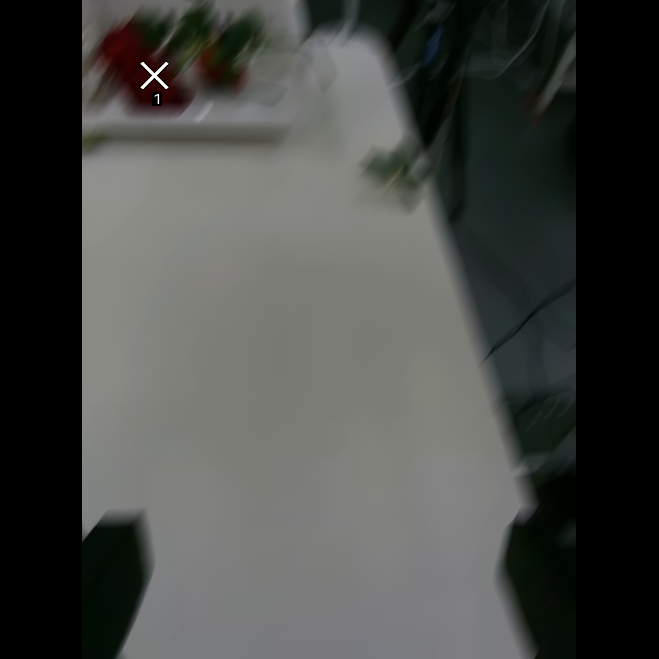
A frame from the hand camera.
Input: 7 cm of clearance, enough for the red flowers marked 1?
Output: no
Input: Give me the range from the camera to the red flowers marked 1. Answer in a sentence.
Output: It's about 59.2 cm away.
